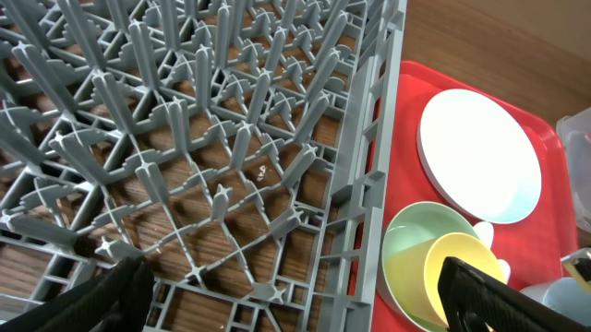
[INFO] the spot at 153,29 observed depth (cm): 31
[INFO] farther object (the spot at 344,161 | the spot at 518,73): spot at 518,73
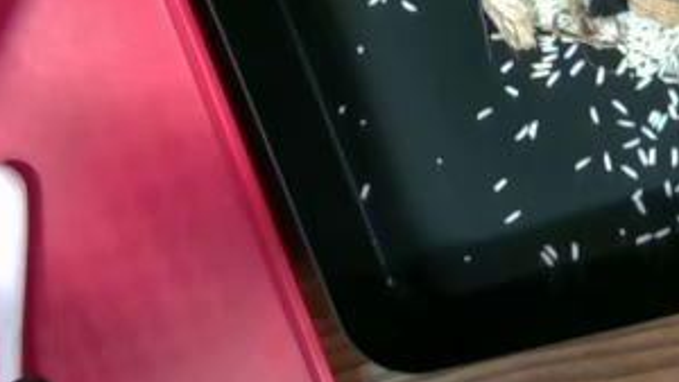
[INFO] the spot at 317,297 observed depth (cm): 30
